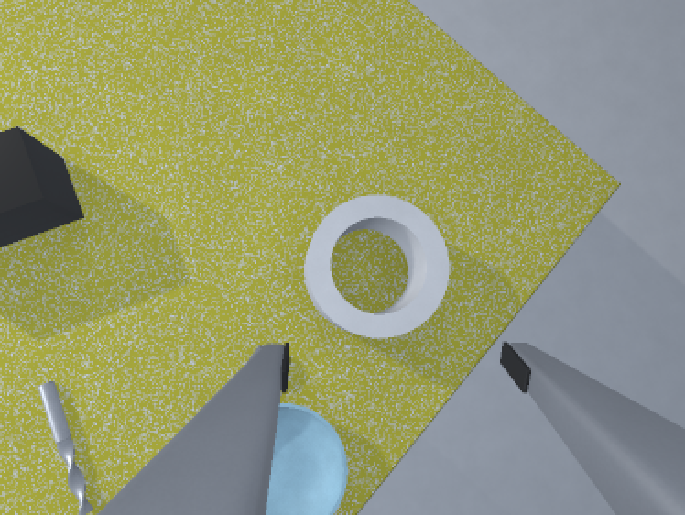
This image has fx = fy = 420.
Prompt: Which is the closer of the two, pixel 400,52 or the bowl at pixel 303,475?
Response: The bowl at pixel 303,475.

Prompt: please estimate depth for pixel 145,339
Response: Approx. 0.340 m.

Prompt: Which is farther from the spot the photo was taken from, pixel 647,138 or pixel 460,120?
Response: Pixel 647,138.

Prompt: Find the real distance, not the image one, between pixel 145,339 and the bowl at pixel 303,475.
Response: Approx. 0.175 m.

Prompt: Can you see whether pixel 647,184 or pixel 237,261 is farther from the camera?
Response: Pixel 647,184.

Prompt: camera to pixel 467,250 distance pls
Response: Approx. 0.390 m.

Prompt: If I drew a straight line from pixel 647,138 to pixel 237,261, how long would it be?
Response: Approx. 1.326 m.

Prompt: Pixel 400,52 and pixel 467,250: distance?
Response: Approx. 0.199 m.

